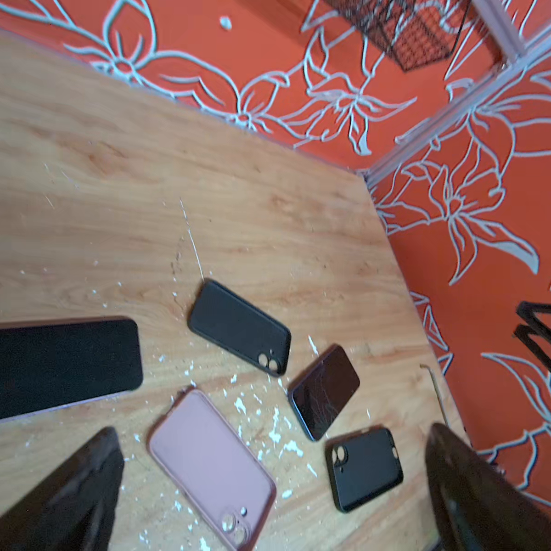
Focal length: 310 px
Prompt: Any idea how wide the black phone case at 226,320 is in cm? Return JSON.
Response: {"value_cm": 7.2}

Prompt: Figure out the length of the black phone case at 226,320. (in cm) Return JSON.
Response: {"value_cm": 15.4}

